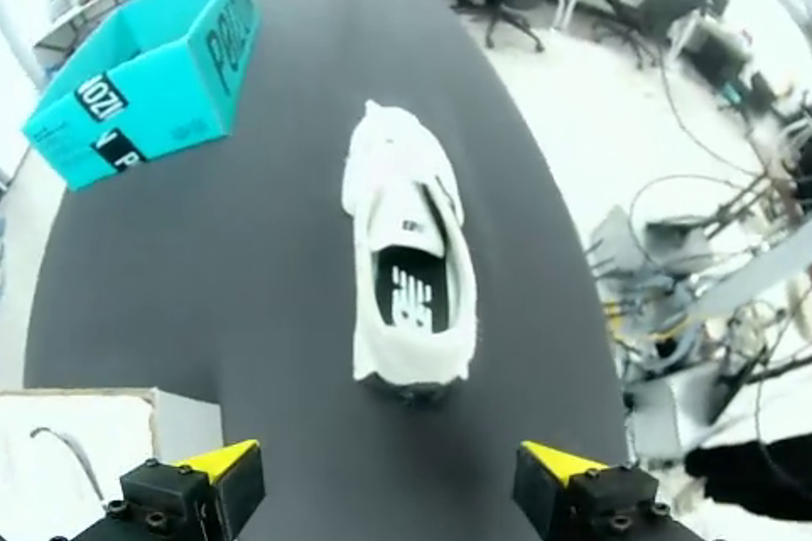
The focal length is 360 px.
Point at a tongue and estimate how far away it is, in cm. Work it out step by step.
Location: (400, 224)
Edge pixels: (370, 218), (434, 218)
Size in pixels = 434 - 370 = 64 px
True size ≈ 4.7 cm
Depth = focal length × true size / size in pixels = 360 × 4.7 / 64 = 26.4 cm
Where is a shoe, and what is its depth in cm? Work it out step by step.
Location: (416, 320)
Edge pixels: (354, 252), (465, 246)
Size in pixels = √((465 - 354)² + (252 - 246)²) = 111 px
True size ≈ 7.8 cm
Depth = focal length × true size / size in pixels = 360 × 7.8 / 111 = 25.3 cm
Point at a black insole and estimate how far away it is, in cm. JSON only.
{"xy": [412, 278], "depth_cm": 28.1}
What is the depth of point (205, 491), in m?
0.067
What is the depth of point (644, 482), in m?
0.062
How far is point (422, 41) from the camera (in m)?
0.476
